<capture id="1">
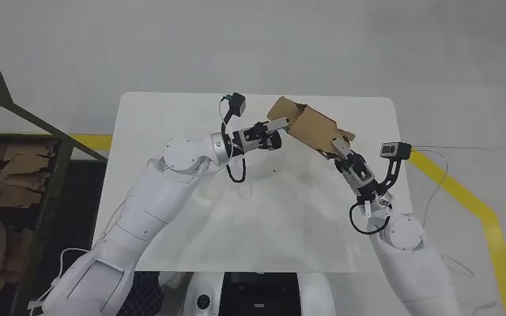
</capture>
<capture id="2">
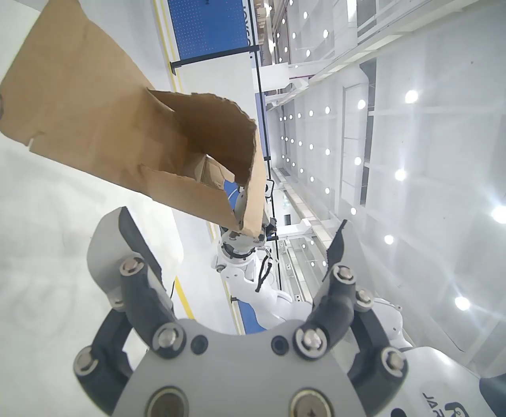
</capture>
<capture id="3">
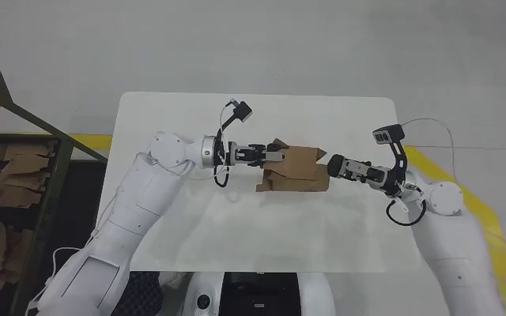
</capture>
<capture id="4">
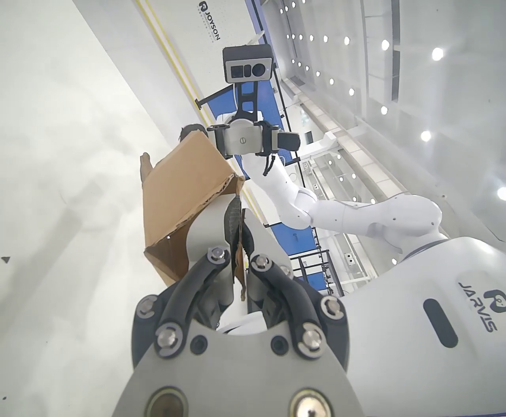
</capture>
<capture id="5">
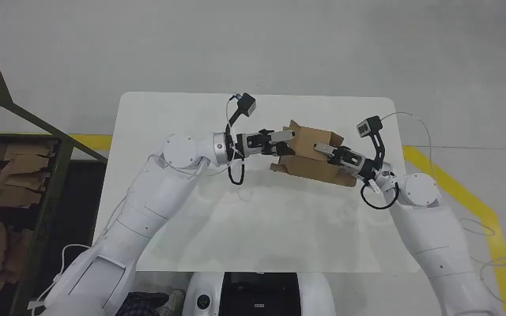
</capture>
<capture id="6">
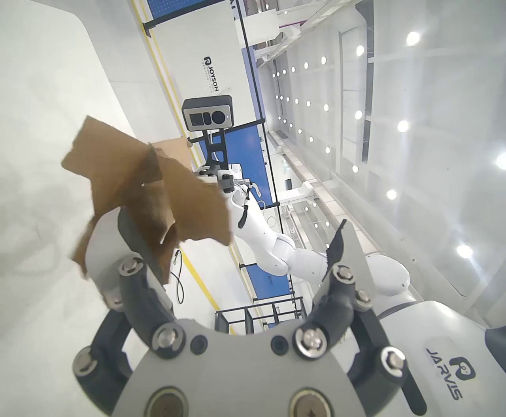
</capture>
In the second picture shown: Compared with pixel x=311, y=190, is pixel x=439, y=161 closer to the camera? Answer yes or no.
yes
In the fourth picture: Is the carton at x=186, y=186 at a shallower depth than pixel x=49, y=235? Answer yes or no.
yes
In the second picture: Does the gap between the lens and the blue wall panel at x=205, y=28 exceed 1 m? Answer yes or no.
yes
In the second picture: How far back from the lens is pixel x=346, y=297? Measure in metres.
0.07 m
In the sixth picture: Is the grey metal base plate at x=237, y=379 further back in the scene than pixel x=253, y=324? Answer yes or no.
no
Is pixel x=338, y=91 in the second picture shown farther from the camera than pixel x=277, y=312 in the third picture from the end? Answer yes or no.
yes
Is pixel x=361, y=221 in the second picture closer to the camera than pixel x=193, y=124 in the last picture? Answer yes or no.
no
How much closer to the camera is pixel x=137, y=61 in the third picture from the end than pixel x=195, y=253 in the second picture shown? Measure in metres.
0.94 m
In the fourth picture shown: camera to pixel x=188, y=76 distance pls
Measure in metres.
2.53 m
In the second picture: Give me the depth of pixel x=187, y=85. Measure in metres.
2.63 m
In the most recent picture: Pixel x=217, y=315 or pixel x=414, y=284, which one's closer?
pixel x=217, y=315
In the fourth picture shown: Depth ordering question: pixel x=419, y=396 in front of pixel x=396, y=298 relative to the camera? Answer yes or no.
yes
